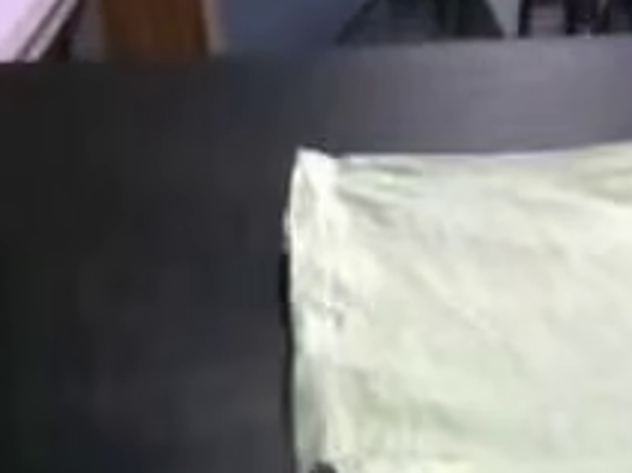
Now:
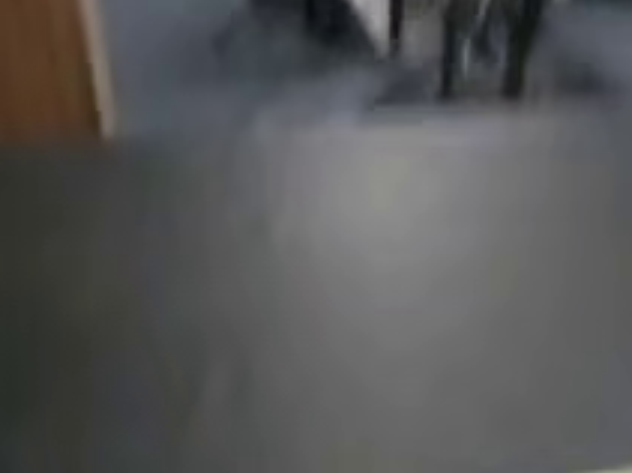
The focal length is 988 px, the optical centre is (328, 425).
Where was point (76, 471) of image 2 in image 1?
[133, 285]
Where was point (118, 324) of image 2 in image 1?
[185, 189]
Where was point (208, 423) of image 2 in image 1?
[247, 257]
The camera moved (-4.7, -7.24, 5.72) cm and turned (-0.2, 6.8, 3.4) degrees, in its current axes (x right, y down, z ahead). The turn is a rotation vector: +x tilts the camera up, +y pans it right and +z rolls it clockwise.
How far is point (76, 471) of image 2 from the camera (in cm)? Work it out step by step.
Same point in image 1: (133, 285)
Lens distortion: small
Without the rotation = (133, 285) rotated by (0.2, -6.8, -3.4) degrees = (-1, 293)
Parallax in y = 293 - 471 = -178 px
Pixels from centre = 293 - 425 = -132 px
Depth = (focal length * move down - pixels from centre * move ahead) / parallax = (988 * (-7.24) - (-132) * 5.72) / (-178) = (-7153.12 - (-755.04)) / (-178) = -6398.08 / (-178) = 35.9 cm
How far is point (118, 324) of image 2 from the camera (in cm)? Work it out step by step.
Same point in image 1: (185, 189)
Lens distortion: small
Without the rotation = (185, 189) rotated by (0.2, -6.8, -3.4) degrees = (48, 192)
Parallax in y = 192 - 324 = -132 px
Pixels from centre = 192 - 425 = -233 px
Depth = (focal length * move down - pixels from centre * move ahead) / parallax = (988 * (-7.24) - (-233) * 5.72) / (-132) = (-7153.12 - (-1332.76)) / (-132) = -5820.36 / (-132) = 44.1 cm
